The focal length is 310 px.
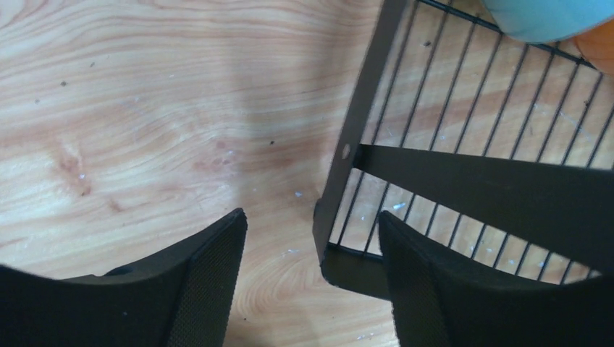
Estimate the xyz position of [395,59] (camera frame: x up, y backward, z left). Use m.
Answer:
(0.074, -0.198, -0.053)

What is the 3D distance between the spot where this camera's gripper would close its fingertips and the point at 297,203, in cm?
6.0

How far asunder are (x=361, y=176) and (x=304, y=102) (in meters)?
0.06

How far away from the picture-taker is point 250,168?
20.1 cm

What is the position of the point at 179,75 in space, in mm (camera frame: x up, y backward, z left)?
(61, -187, 80)

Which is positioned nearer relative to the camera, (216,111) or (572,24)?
(572,24)

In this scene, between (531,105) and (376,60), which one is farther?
(531,105)

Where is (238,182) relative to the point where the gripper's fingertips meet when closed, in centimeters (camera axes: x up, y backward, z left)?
(1.5, -5.3, 4.7)

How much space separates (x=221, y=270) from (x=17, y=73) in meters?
0.18

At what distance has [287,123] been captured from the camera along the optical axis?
0.651 feet

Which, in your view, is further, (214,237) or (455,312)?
(214,237)

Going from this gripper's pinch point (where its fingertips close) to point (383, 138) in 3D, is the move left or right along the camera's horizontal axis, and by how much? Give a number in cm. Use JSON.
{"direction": "right", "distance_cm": 4.7}

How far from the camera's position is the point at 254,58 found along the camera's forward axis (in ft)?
0.62

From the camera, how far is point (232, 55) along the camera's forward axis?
188 mm

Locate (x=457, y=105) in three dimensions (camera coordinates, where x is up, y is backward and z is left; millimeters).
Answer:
(47, -207, -96)

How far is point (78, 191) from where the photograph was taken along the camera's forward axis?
193 millimetres

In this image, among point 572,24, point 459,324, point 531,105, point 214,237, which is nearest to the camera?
point 459,324

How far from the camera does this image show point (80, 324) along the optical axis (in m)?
0.05

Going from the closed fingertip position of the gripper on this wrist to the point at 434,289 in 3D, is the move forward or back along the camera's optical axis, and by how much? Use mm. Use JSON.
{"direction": "back", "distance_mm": 69}

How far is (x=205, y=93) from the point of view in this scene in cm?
19.0

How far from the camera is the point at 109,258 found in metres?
0.20

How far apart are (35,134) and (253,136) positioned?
0.13 m

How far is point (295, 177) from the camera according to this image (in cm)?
20.5

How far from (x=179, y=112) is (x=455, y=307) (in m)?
0.18

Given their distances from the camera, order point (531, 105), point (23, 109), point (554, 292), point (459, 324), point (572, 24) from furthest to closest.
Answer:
point (531, 105) → point (23, 109) → point (572, 24) → point (459, 324) → point (554, 292)

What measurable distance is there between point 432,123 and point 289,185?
10.4 centimetres

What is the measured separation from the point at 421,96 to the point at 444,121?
0.078 ft
